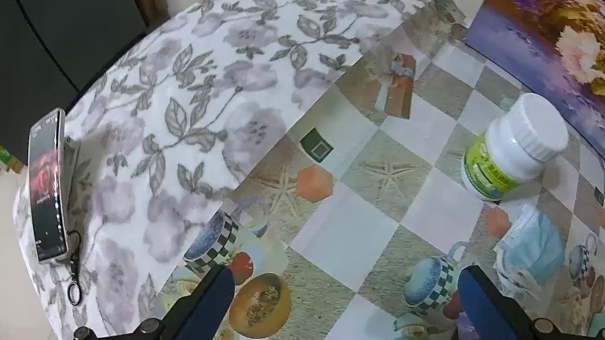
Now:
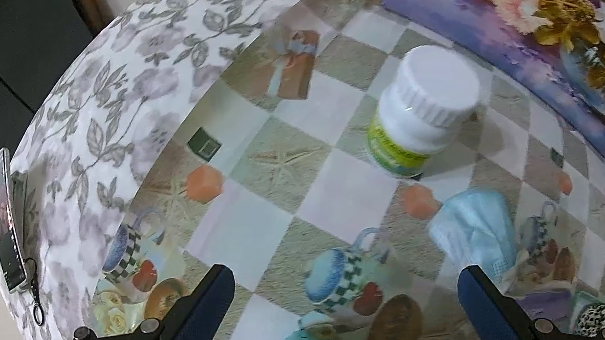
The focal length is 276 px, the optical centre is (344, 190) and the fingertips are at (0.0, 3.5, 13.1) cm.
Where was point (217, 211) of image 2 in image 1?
[326, 211]
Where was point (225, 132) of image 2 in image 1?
[336, 137]
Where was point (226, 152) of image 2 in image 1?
[337, 156]
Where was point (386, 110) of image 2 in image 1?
[495, 140]
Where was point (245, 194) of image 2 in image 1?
[355, 199]
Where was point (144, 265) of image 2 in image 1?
[238, 257]
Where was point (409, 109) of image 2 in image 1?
[516, 142]
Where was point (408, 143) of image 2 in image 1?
[510, 171]
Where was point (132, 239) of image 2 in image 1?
[228, 229]
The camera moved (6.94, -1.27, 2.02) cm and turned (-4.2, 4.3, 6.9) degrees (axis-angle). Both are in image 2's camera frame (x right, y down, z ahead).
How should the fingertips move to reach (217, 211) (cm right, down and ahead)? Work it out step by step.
Match in image 1: (326, 211)
Lens distortion: too large to triangulate
Estimated depth ≈ 19.8 cm
Right of the camera ≈ -9.9 cm
Down from the camera ≈ 1.6 cm
Offset = (right, down, depth) - fingertips = (-9.9, 1.6, 19.8) - (0.0, 3.5, 13.1) = (-9.9, -1.9, 6.7) cm
Between the fingers? no
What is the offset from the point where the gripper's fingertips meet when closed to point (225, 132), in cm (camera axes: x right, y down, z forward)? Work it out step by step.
Match in image 1: (336, 137)
Lens distortion: too large to triangulate
Estimated depth ≈ 21.4 cm
Right of the camera ≈ -10.1 cm
Down from the camera ≈ -4.9 cm
Offset = (right, down, depth) - fingertips = (-10.1, -4.9, 21.4) - (0.0, 3.5, 13.1) = (-10.1, -8.4, 8.3) cm
Between the fingers? no
